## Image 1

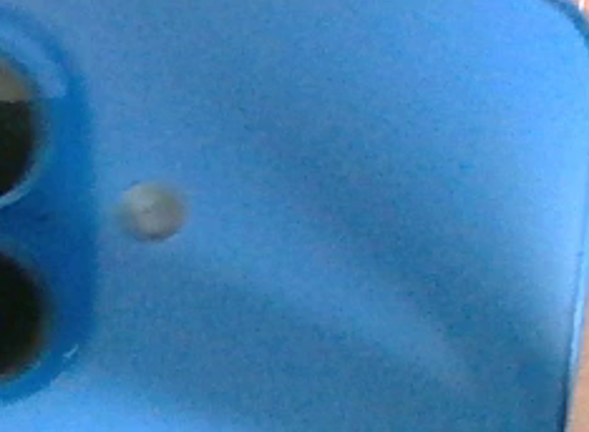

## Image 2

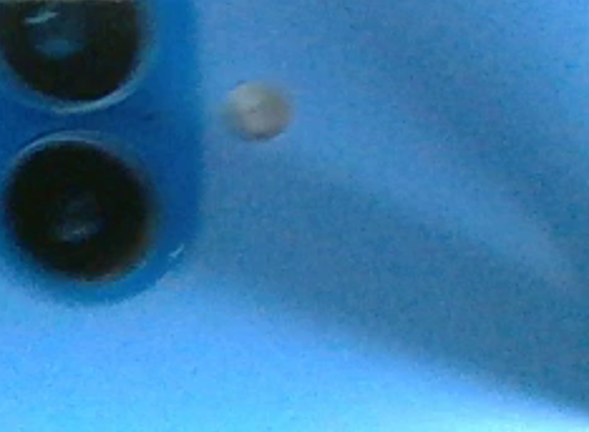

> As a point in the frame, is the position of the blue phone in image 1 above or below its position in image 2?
below
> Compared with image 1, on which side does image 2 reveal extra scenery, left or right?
left
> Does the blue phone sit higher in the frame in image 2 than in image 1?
yes
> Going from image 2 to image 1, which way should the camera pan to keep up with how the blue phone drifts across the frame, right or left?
left
